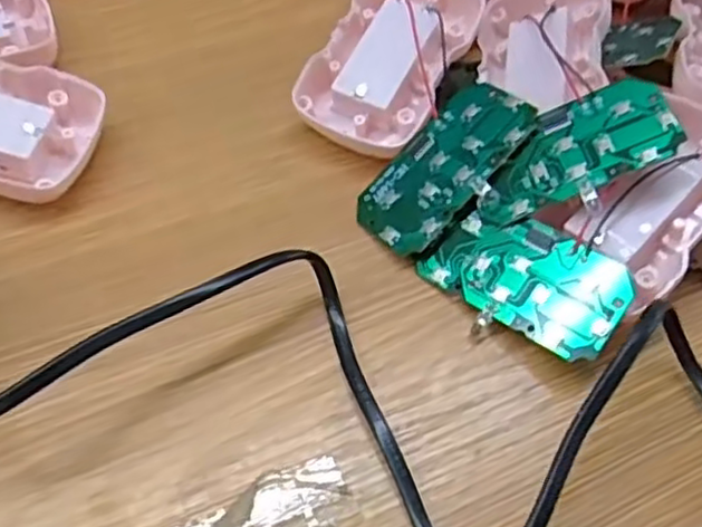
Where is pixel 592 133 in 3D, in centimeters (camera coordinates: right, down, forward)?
(8.6, -4.7, 27.1)

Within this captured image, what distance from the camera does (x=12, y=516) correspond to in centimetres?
22.3

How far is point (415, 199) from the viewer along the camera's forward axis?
283 mm

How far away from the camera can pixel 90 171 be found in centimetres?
30.2

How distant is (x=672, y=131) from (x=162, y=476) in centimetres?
20.1

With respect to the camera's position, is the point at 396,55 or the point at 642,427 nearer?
the point at 642,427

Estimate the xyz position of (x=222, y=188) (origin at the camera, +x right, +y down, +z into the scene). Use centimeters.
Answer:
(-5.1, -3.0, 30.2)

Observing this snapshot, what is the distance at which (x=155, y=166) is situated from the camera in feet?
1.010

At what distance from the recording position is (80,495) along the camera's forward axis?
0.226m

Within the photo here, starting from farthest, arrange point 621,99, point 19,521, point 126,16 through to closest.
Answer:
point 126,16 > point 621,99 > point 19,521

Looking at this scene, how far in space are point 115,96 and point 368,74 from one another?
0.367 ft

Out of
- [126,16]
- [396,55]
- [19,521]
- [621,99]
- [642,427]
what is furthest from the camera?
[126,16]

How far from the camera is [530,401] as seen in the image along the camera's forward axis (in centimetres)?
24.8

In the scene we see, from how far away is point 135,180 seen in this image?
0.302m

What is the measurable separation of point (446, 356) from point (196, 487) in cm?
9.0

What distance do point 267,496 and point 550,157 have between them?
0.151m

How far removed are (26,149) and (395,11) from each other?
0.517 ft

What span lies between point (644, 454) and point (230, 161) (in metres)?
0.188

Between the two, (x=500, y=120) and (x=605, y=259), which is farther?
(x=500, y=120)

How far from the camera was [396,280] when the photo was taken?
277 millimetres

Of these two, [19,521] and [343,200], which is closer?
[19,521]

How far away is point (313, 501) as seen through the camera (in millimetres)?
226

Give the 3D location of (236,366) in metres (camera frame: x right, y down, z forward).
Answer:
(-0.038, 0.034, 0.252)
